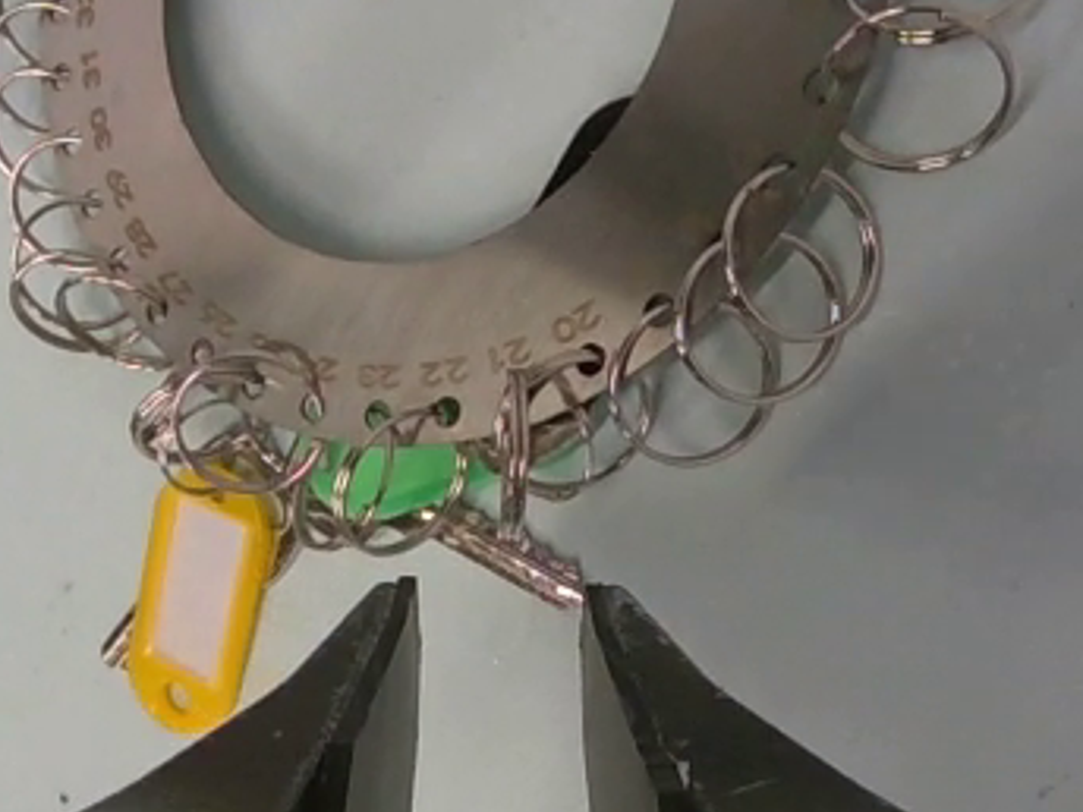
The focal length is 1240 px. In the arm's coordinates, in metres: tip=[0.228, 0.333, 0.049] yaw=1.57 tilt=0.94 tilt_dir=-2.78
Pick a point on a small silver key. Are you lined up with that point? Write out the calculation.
Small silver key: pixel (543, 558)
Going straight down, the gripper lands at: (620, 575)
Gap right in the image ≈ -0.012 m
Gap up in the image ≈ 0.002 m
Image right, in the arm's axes = (cos(yaw), sin(yaw)) = (cos(1.57), sin(1.57)) = (0.001, 1.000)
Image up, in the arm's axes = (-sin(yaw), cos(yaw)) = (-1.000, 0.001)
Move = gap right × image right + gap up × image up = -0.012 × (0.001, 1.000) + 0.002 × (-1.000, 0.001) = (-0.002, -0.012) m
New position = tip + move = (0.228, 0.333) + (-0.002, -0.012) = (0.226, 0.321) m
Distance to move = √((-0.002)² + (-0.012)²) = 0.012 m
Lined up (within 0.02 m)? 0.012 < 0.02, so yes
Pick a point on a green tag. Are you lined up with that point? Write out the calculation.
Green tag: pixel (401, 473)
Going straight down, the gripper lands at: (620, 575)
Gap right in the image ≈ -0.035 m
Gap up in the image ≈ 0.015 m
Image right, in the arm's axes = (cos(yaw), sin(yaw)) = (cos(1.57), sin(1.57)) = (0.001, 1.000)
Image up, in the arm's axes = (-sin(yaw), cos(yaw)) = (-1.000, 0.001)
Move = gap right × image right + gap up × image up = -0.035 × (0.001, 1.000) + 0.015 × (-1.000, 0.001) = (-0.015, -0.035) m
New position = tip + move = (0.228, 0.333) + (-0.015, -0.035) = (0.213, 0.298) m
Distance to move = √((-0.015)² + (-0.035)²) = 0.038 m
Lined up (within 0.02 m)? 0.038 ≥ 0.02, so no
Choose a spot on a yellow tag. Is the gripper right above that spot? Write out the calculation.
Yellow tag: pixel (203, 605)
Going straight down, the gripper lands at: (620, 575)
Gap right in the image ≈ -0.076 m
Gap up in the image ≈ -0.008 m
Image right, in the arm's axes = (cos(yaw), sin(yaw)) = (cos(1.57), sin(1.57)) = (0.001, 1.000)
Image up, in the arm's axes = (-sin(yaw), cos(yaw)) = (-1.000, 0.001)
Move = gap right × image right + gap up × image up = -0.076 × (0.001, 1.000) + (-0.008) × (-1.000, 0.001) = (0.008, -0.076) m
New position = tip + move = (0.228, 0.333) + (0.008, -0.076) = (0.236, 0.257) m
Distance to move = √(0.008² + (-0.076)²) = 0.076 m
Lined up (within 0.02 m)? 0.076 ≥ 0.02, so no
